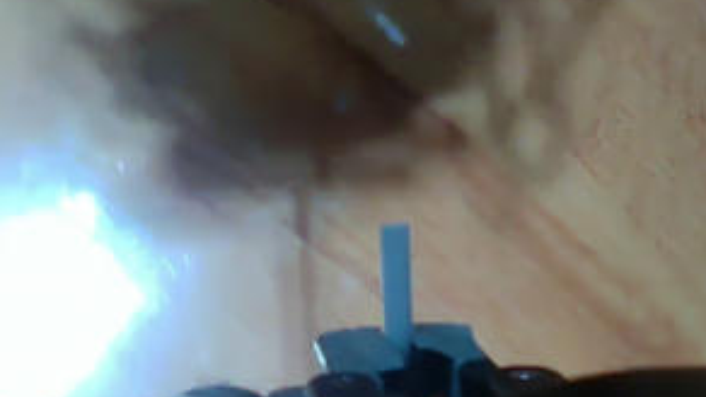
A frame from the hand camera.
The spot at 625,1 to the spot at 627,202, how far? Answer in centimeters. A rough figure will do. Return JSON. -> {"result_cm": 9}
How much distance lies between the spot at 100,90 and the spot at 687,73, point to point? Answer in centimeters. A rough figure will do. Return JSON. -> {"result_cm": 26}
How much distance separates the camera from the spot at 625,1? Answer in centimeters. A rough figure will do. Return JSON. -> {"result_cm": 49}
What's the z-distance of the spot at 687,73 from the camera? Answer in centimeters. A rough figure will do. Return JSON. -> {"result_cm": 50}
how far is it the spot at 499,95 to the spot at 620,81
Answer in centimeters. A rough figure will do. Return JSON. -> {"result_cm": 5}
Please report the distance between the lens and the spot at 540,325. Answer in centimeters. A rough figure will do. Return JSON. -> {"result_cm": 50}
